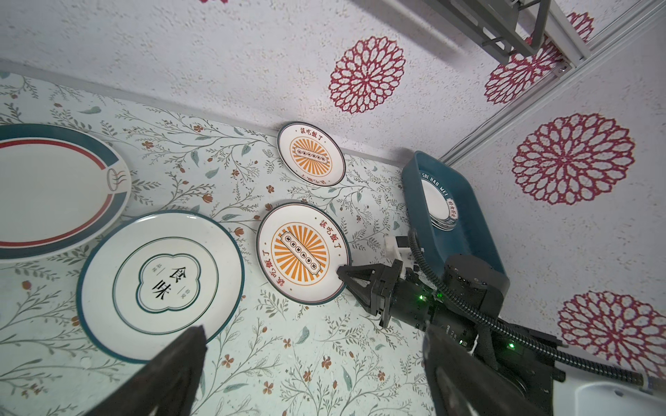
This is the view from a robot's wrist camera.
Question: Tell me the distance from the camera to the red-and-teal rimmed plate located at 54,191. [inches] Use a full sentence.
Answer: The z-distance from the camera to the red-and-teal rimmed plate located at 54,191 is 11.6 inches.

Question: Tell me the distance from the camera to the clover-emblem plate located at 159,284. [inches] Use a full sentence.
Answer: The z-distance from the camera to the clover-emblem plate located at 159,284 is 11.8 inches.

Question: Tell me the distance from the camera to the spot at 540,249. [inches] Use a full sentence.
Answer: The z-distance from the camera to the spot at 540,249 is 23.8 inches.

Question: Tell me the distance from the camera to the spot at 524,349. [inches] Use a full sentence.
Answer: The z-distance from the camera to the spot at 524,349 is 10.3 inches.

